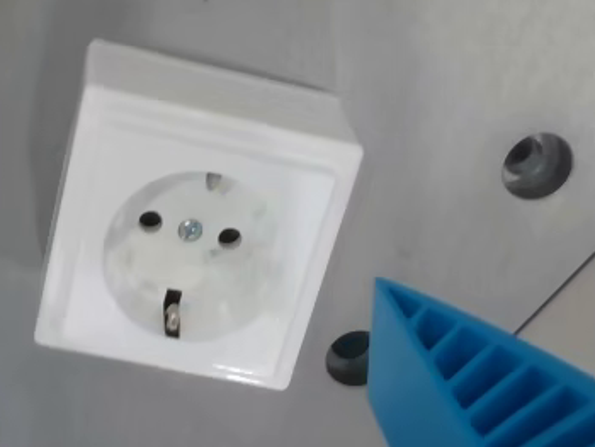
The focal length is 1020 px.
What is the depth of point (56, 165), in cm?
26.6
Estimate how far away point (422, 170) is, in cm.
27.1
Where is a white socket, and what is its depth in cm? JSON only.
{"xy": [209, 181], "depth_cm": 22.3}
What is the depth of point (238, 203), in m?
0.231
